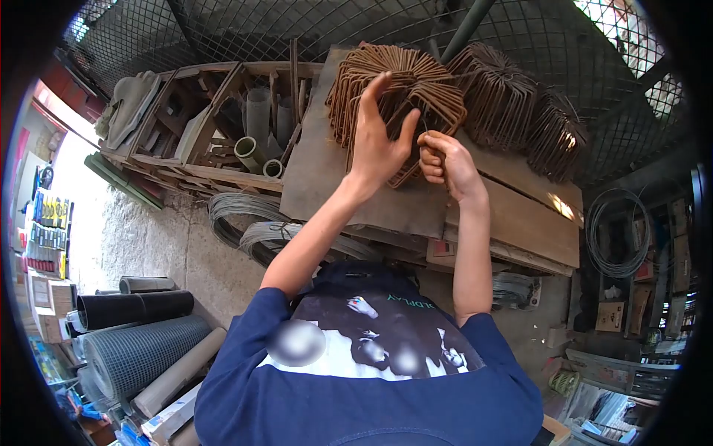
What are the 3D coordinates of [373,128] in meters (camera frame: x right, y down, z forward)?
(0.018, -0.113, 0.259)

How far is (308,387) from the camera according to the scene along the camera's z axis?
0.543 ft

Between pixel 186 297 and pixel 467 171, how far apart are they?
5.785 ft

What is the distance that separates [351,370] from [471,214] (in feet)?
0.868

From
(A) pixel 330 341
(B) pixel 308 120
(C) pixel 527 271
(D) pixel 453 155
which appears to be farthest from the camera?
(C) pixel 527 271

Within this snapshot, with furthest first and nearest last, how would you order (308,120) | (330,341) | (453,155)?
(308,120) > (453,155) > (330,341)

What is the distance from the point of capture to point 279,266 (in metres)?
0.327

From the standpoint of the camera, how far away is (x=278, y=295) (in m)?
0.316

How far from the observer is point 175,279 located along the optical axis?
4.449ft

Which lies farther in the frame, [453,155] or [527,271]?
[527,271]

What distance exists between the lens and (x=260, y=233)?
90.0 centimetres

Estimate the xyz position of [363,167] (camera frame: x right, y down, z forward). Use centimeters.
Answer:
(0.7, -7.2, 29.4)

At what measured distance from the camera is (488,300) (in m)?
0.337

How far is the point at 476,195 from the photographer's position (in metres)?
0.293

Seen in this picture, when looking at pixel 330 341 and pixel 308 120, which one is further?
pixel 308 120

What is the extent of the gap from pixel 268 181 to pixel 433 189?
518 millimetres

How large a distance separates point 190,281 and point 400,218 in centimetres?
171.2

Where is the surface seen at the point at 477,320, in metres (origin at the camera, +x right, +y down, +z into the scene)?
(0.205, 0.169, 0.331)

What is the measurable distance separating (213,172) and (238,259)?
2.999ft

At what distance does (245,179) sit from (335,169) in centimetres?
41.2

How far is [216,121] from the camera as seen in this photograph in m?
0.812

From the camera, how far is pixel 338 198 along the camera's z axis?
0.317 m

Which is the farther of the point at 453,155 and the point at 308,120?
the point at 308,120
